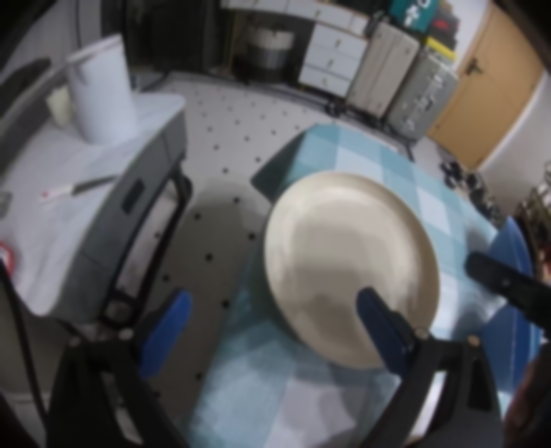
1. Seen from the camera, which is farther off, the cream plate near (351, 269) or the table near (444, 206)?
table
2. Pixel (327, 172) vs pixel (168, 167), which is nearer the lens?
pixel (327, 172)
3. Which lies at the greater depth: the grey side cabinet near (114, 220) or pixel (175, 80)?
pixel (175, 80)
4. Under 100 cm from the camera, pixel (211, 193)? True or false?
true
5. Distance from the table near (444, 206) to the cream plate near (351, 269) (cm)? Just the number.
26.1
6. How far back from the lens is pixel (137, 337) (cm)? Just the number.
6.0
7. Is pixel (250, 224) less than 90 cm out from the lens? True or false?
true
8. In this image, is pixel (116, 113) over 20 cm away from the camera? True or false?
true
